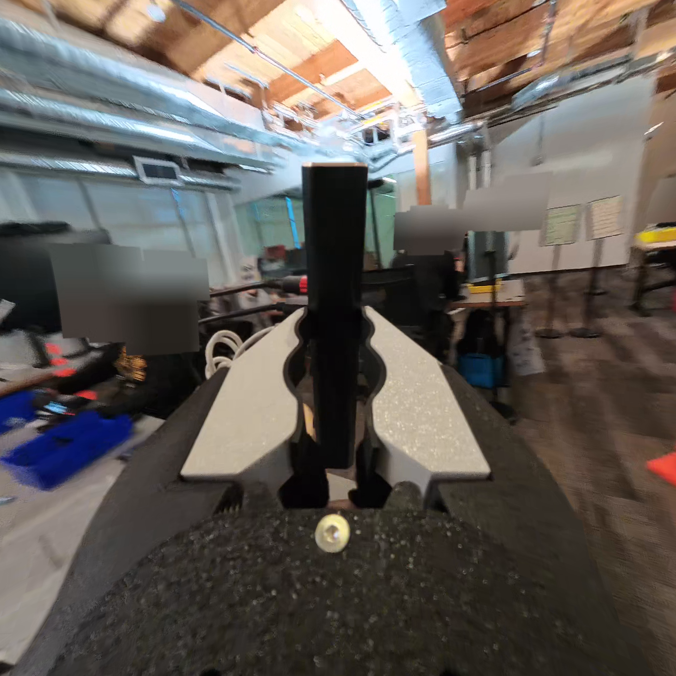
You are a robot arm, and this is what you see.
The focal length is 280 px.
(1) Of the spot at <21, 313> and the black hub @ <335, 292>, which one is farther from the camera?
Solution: The spot at <21, 313>, by depth.
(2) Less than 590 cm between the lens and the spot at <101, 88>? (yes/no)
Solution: Yes.
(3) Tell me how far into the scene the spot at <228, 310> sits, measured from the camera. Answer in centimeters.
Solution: 287.2 cm, roughly.
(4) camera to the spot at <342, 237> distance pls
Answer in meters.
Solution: The spot at <342, 237> sits about 0.108 m away.
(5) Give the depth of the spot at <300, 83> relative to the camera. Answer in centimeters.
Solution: 367.7 cm.
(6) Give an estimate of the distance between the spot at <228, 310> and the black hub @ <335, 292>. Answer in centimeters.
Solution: Somewhere around 297.8 cm.
